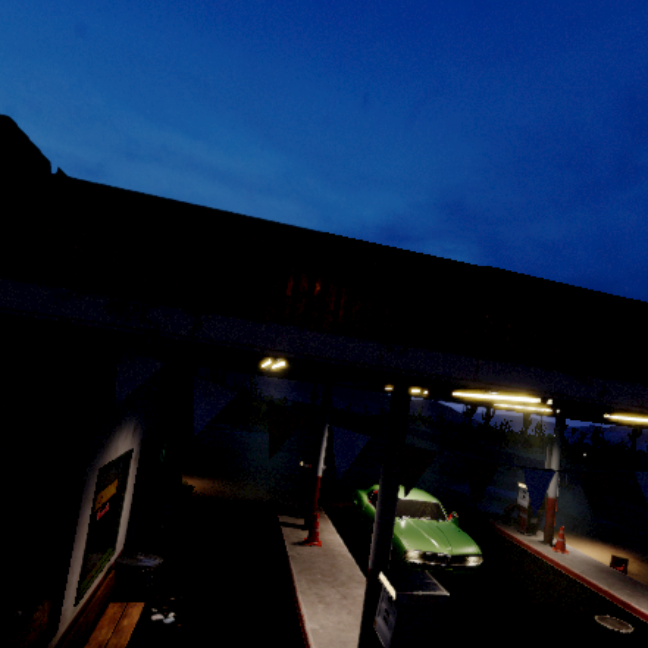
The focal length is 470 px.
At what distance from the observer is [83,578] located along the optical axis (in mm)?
5875

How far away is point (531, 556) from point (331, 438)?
101 ft

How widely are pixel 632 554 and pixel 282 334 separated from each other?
16005mm

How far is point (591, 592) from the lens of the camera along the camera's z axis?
10195 mm

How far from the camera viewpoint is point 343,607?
25.3 feet

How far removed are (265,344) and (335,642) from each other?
5.88 m

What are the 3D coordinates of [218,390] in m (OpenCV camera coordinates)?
(-0.70, 0.45, 3.18)

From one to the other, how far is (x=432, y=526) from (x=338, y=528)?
341cm

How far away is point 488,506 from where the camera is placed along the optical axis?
18.6 m

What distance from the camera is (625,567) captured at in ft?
38.5

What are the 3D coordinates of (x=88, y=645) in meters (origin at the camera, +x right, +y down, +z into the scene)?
(-2.75, 3.81, 5.50)

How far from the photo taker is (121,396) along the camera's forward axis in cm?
308

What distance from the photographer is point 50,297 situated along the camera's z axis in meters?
2.74

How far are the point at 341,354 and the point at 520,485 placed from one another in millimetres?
14002

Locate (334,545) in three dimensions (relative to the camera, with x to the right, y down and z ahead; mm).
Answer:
(272, 5311, 10865)

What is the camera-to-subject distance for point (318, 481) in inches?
476

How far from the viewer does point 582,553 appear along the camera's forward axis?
12.7m
